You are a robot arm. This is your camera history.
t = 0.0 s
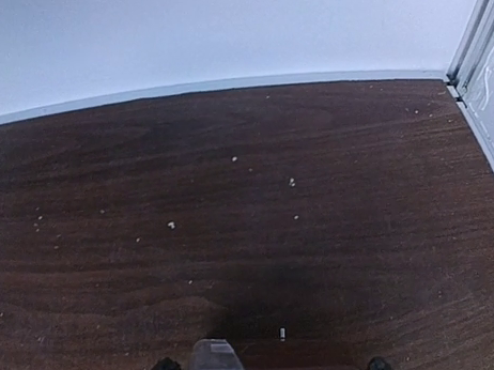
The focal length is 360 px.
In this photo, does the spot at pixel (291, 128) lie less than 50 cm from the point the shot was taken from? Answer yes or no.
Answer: Yes.
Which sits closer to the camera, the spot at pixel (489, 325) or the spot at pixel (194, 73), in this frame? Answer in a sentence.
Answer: The nearer to the camera, of the spot at pixel (489, 325) and the spot at pixel (194, 73), is the spot at pixel (489, 325).
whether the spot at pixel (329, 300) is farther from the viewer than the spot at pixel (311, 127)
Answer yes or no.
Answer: No.
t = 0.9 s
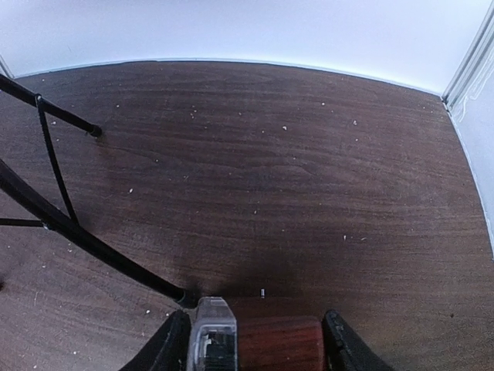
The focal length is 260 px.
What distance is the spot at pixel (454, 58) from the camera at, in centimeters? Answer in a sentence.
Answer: The distance between the camera and the spot at pixel (454, 58) comes out to 37.6 cm.
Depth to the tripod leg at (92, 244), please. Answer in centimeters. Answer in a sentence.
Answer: From the lens, the tripod leg at (92, 244) is about 15.6 cm away.
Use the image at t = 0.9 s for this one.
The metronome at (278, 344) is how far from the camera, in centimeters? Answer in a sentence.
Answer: The distance between the camera and the metronome at (278, 344) comes out to 6.9 cm.
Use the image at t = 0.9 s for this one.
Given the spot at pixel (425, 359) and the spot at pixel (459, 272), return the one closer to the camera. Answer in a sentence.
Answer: The spot at pixel (425, 359) and the spot at pixel (459, 272) differ in depth, and the closer of them is the spot at pixel (425, 359).
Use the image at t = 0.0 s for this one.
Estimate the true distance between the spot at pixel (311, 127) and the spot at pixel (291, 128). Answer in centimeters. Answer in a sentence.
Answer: A straight line from the spot at pixel (311, 127) to the spot at pixel (291, 128) would be 2.1 cm long.
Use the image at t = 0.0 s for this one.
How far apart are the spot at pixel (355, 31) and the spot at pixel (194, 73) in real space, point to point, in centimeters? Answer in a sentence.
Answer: Between the spot at pixel (355, 31) and the spot at pixel (194, 73), the distance is 19.0 cm.
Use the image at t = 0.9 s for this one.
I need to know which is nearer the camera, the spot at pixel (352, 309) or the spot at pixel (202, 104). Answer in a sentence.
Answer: Looking at the spot at pixel (352, 309) and the spot at pixel (202, 104), what sits nearer the lens is the spot at pixel (352, 309).
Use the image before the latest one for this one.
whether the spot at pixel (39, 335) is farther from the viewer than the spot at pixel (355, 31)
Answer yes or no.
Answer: No.
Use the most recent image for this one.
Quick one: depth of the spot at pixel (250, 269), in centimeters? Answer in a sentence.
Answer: The range from the camera to the spot at pixel (250, 269) is 26.3 cm.
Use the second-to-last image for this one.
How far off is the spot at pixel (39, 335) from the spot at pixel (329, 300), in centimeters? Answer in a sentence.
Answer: Measured point to point, the spot at pixel (329, 300) and the spot at pixel (39, 335) are 24.2 cm apart.
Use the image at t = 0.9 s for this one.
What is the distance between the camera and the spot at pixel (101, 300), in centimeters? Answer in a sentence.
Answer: The depth at the spot at pixel (101, 300) is 23.9 cm.
